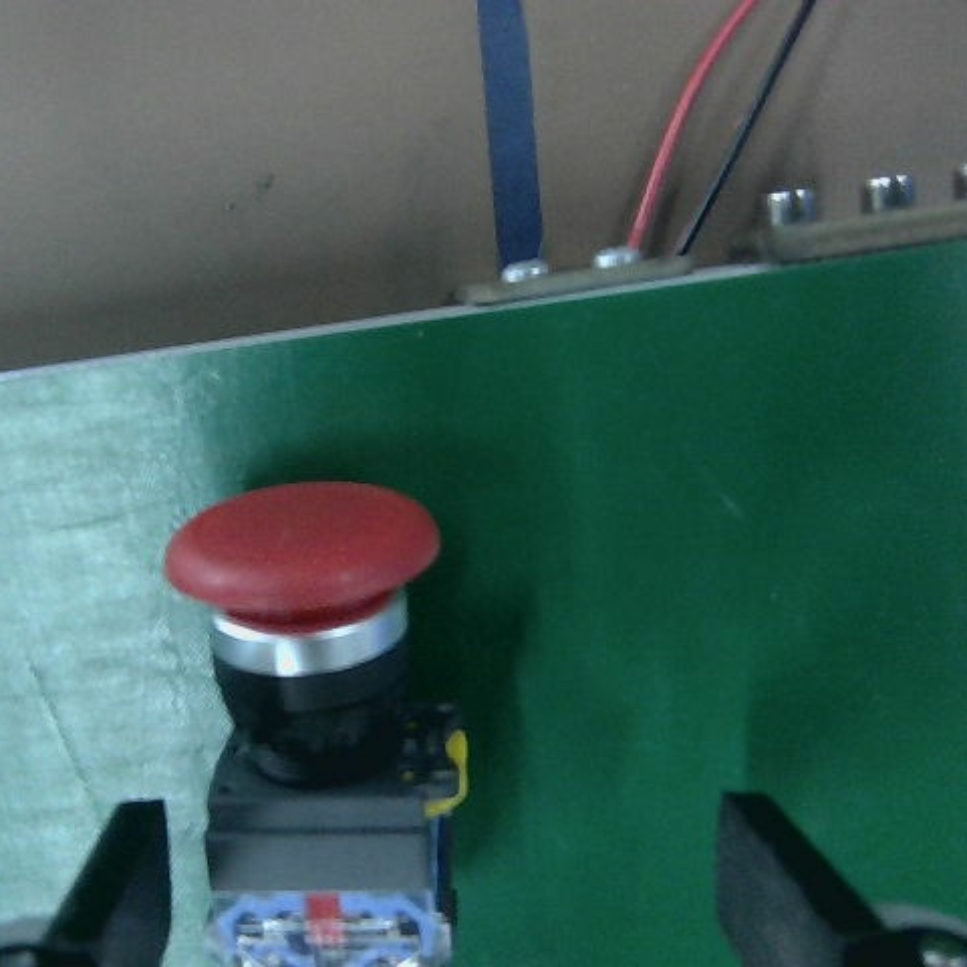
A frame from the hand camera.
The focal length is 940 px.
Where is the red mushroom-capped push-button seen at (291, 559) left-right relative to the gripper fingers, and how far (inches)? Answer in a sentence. The lateral shift required before the jaws line up with the red mushroom-capped push-button seen at (291, 559) is 0.9 in to the left.
